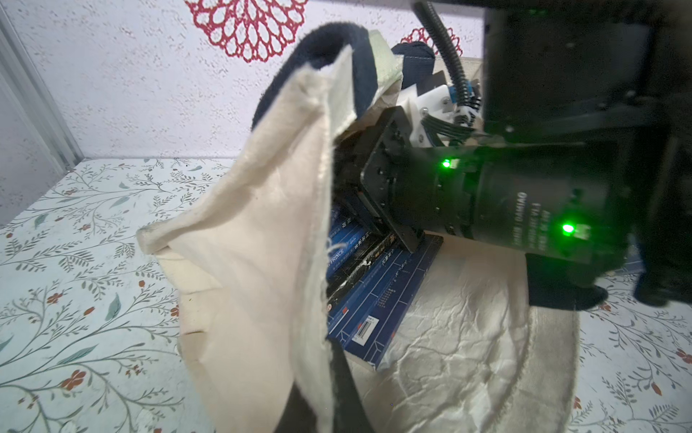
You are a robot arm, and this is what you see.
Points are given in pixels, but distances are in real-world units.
Report the point-to-point distance between the spot at <128, 381> and the spot at <398, 127>. A rough figure will do. Answer in a sentence.
distance from the spot at <128, 381> to the spot at <398, 127> is roughly 12 inches
Depth to the spot at <588, 209>, please. A rough figure will do. Answer in a sentence.
The camera depth at the spot at <588, 209> is 4 inches.
In three-dimensional space, how far apart are the spot at <208, 68> and the spot at <353, 231>? A rough figure will do. Answer in a sentence.
The direct distance between the spot at <208, 68> and the spot at <353, 231> works out to 18 inches.
Let me know the depth of the spot at <398, 127>. A rough figure will do. Answer in a sentence.
The camera is separated from the spot at <398, 127> by 6 inches.
Range to the spot at <208, 68>? A rough figure will do. Answer in a sentence.
Along the camera's viewing axis, the spot at <208, 68> is 18 inches out.
The spot at <299, 390> vs the spot at <353, 231>: is the first one farther from the camera? (yes/no)
no
